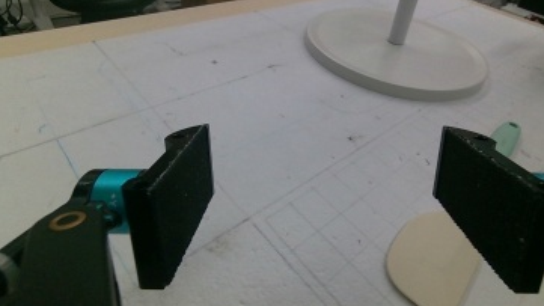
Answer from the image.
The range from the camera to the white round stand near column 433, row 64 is 0.349m.
